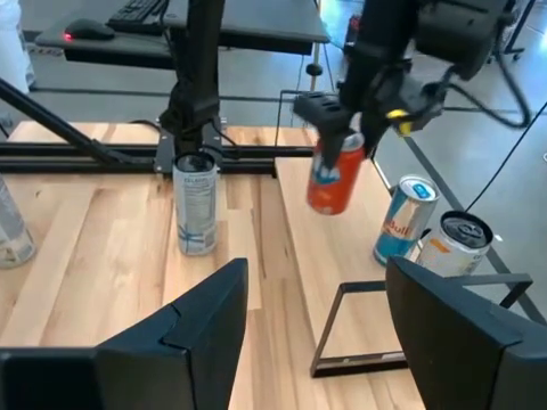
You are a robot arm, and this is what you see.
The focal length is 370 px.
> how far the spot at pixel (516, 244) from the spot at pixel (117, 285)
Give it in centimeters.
approx. 204.7 cm
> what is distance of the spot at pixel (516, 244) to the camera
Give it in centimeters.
approx. 190.0 cm
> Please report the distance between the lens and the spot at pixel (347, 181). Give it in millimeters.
approx. 493 mm
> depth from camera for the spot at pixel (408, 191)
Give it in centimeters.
approx. 45.1 cm
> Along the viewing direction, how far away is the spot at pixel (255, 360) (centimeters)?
approx. 45.9 cm
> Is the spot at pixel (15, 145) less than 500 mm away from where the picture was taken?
no
